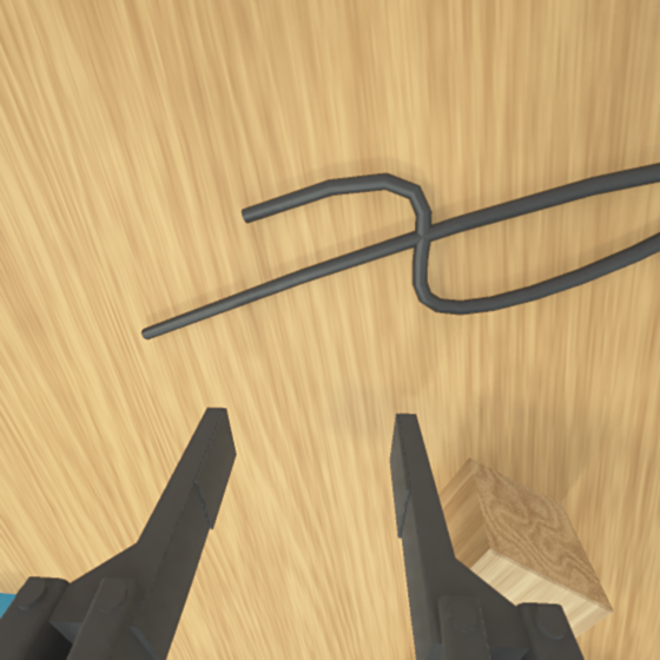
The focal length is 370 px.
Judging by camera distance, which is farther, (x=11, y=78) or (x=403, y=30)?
(x=11, y=78)

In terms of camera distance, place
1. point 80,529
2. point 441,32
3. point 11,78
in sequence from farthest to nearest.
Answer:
point 80,529 → point 11,78 → point 441,32

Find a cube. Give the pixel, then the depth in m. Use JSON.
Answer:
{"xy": [521, 543], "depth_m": 0.103}

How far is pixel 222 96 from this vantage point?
0.102 m

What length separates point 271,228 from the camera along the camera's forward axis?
11.3cm

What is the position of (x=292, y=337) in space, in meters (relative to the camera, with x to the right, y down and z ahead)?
(-0.013, 0.003, 0.125)

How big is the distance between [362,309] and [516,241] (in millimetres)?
48

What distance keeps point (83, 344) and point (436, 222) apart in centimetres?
13.9

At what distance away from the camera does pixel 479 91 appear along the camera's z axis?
9.0 centimetres

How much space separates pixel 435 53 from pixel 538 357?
0.088 metres

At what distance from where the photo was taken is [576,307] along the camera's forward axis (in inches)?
4.10

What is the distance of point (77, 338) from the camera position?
0.471 ft

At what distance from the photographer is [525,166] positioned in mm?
94

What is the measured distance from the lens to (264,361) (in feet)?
0.429

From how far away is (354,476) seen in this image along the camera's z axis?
142 millimetres

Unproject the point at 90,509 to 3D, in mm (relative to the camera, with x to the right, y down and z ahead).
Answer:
(-119, 90, 182)

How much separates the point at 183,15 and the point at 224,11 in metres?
0.012

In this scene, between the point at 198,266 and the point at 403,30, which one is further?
the point at 198,266
